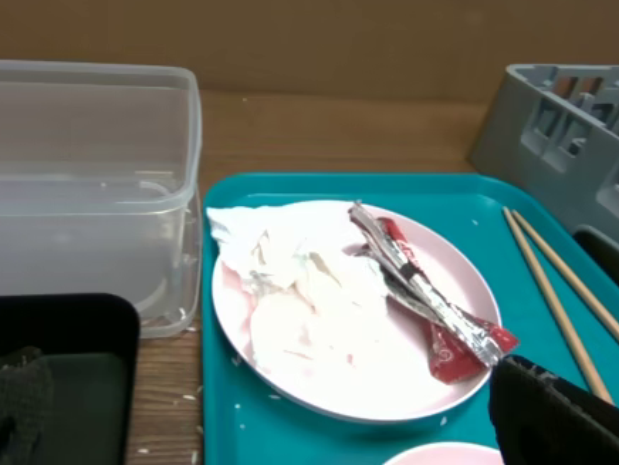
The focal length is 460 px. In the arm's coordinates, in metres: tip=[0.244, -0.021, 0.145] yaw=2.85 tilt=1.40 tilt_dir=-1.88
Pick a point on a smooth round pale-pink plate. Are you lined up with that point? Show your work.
Smooth round pale-pink plate: pixel (392, 393)
Going straight down, the gripper lands: below the image
Gap right in the image ≈ 0.084 m
Gap up in the image ≈ 0.093 m
Image right, in the arm's axes = (cos(yaw), sin(yaw)) = (cos(2.85), sin(2.85)) = (-0.958, 0.287)
Image up, in the arm's axes = (-sin(yaw), cos(yaw)) = (-0.287, -0.958)
Move = gap right × image right + gap up × image up = 0.084 × (-0.958, 0.287) + 0.093 × (-0.287, -0.958) = (-0.107, -0.065) m
New position = tip + move = (0.244, -0.021) + (-0.107, -0.065) = (0.137, -0.086) m
Distance to move = √((-0.107)² + (-0.065)²) = 0.125 m
Lined up (within 0.02 m)? 0.125 ≥ 0.02, so no
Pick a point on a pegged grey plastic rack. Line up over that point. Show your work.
Pegged grey plastic rack: pixel (604, 135)
Going straight down, the gripper lands: below the image
Gap right in the image ≈ 0.267 m
Gap up in the image ≈ 0.267 m
Image right, in the arm's axes = (cos(yaw), sin(yaw)) = (cos(2.85), sin(2.85)) = (-0.958, 0.287)
Image up, in the arm's axes = (-sin(yaw), cos(yaw)) = (-0.287, -0.958)
Move = gap right × image right + gap up × image up = 0.267 × (-0.958, 0.287) + 0.267 × (-0.287, -0.958) = (-0.332, -0.179) m
New position = tip + move = (0.244, -0.021) + (-0.332, -0.179) = (-0.088, -0.200) m
Distance to move = √((-0.332)² + (-0.179)²) = 0.377 m
Already lined up (within 0.02 m)? 0.377 ≥ 0.02, so no
